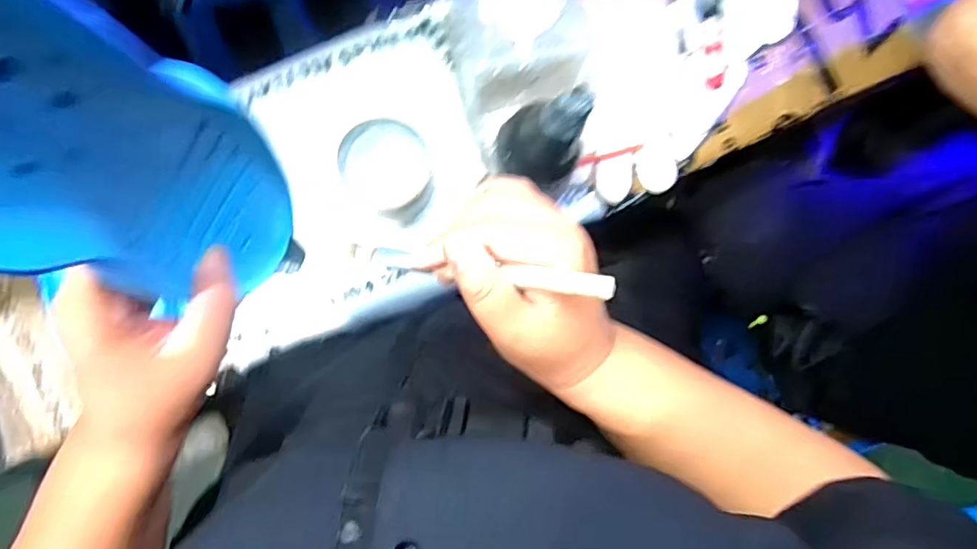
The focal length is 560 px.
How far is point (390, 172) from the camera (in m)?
0.472
